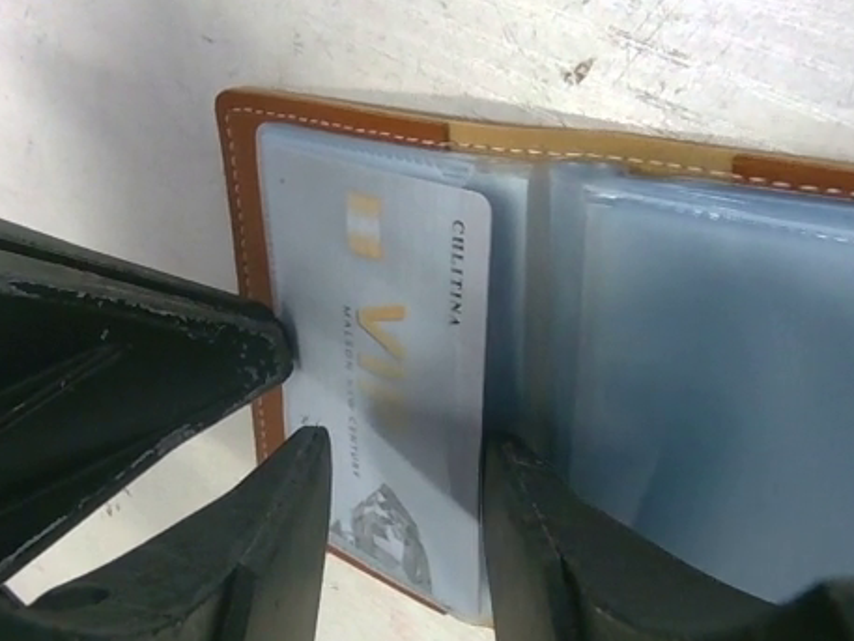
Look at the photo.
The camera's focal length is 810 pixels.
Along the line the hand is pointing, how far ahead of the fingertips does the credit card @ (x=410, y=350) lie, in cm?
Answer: 1.3 centimetres
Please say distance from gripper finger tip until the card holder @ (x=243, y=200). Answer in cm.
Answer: 6.2 centimetres
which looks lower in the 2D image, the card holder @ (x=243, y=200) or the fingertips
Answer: the fingertips
